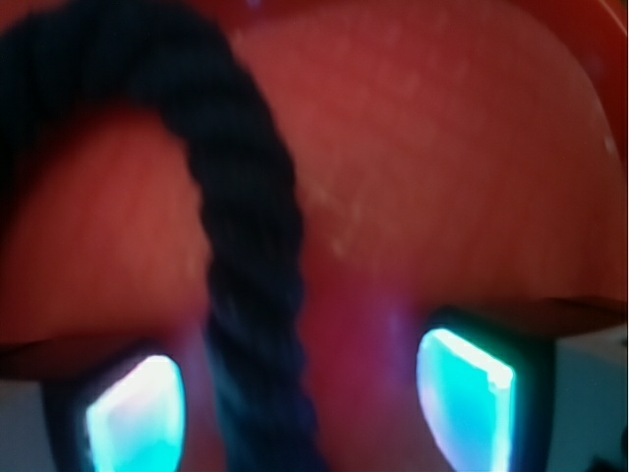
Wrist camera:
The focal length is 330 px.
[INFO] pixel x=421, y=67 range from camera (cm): 8.1
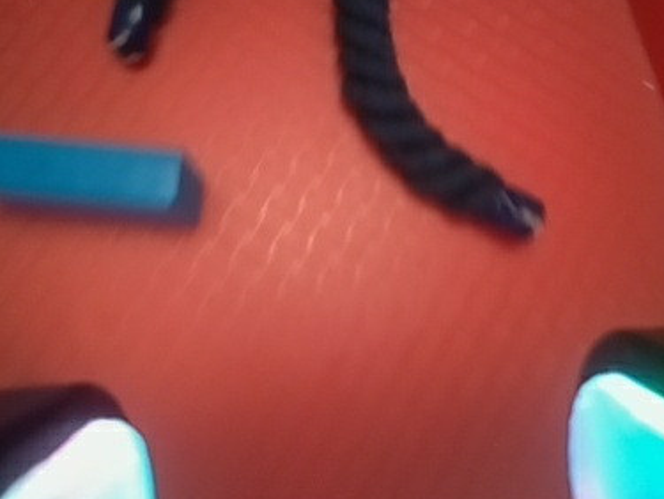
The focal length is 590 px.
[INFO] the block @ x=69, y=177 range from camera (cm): 14.3
